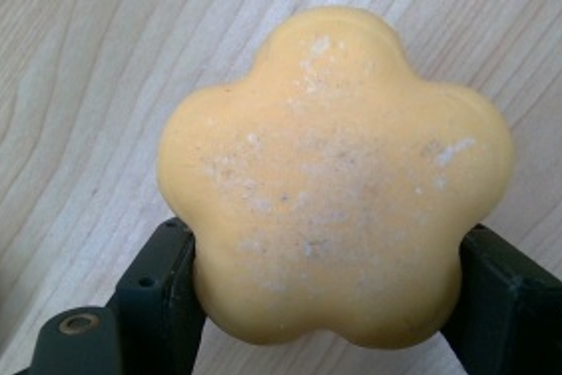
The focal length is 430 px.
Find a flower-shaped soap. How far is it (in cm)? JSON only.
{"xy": [335, 160], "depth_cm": 7.1}
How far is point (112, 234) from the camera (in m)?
0.130
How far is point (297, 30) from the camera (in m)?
0.071
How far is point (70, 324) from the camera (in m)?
0.070
